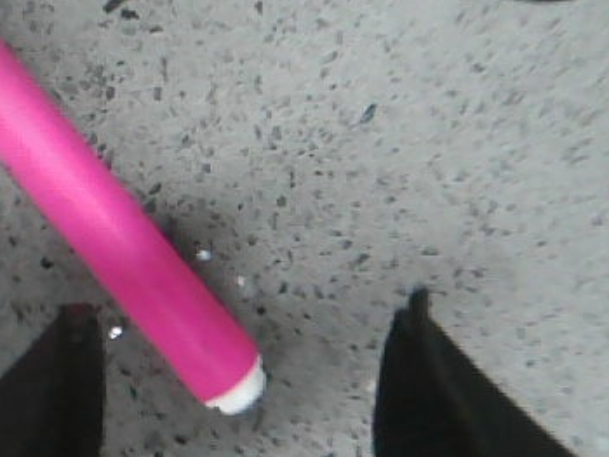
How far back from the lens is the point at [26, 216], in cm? I'd estimate 17.8 cm.
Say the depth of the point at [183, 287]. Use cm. Looks like 17.6 cm.
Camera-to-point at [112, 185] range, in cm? Roughly 17.2 cm.
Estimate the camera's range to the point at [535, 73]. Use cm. Roughly 23.4 cm from the viewpoint.
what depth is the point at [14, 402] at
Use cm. I'd estimate 8.6 cm.
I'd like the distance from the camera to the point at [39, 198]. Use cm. 16.9 cm, roughly.
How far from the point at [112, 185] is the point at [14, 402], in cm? Estimated: 9.0 cm.
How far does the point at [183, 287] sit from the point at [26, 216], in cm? Somewhere around 3.6 cm.
